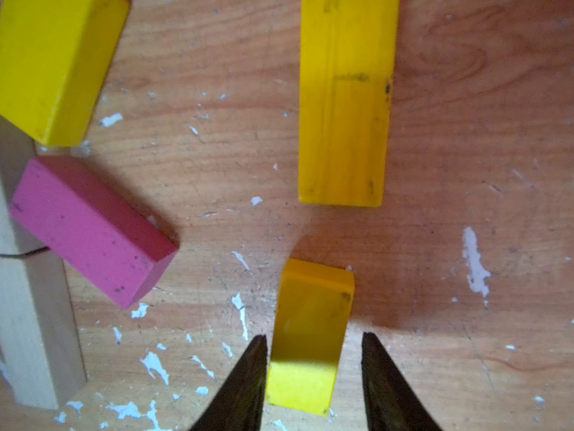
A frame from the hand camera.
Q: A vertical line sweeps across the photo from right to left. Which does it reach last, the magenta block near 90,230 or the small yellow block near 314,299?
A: the magenta block
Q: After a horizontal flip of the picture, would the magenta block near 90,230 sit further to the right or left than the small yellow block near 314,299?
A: right
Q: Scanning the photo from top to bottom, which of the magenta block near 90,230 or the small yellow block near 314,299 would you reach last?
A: the small yellow block
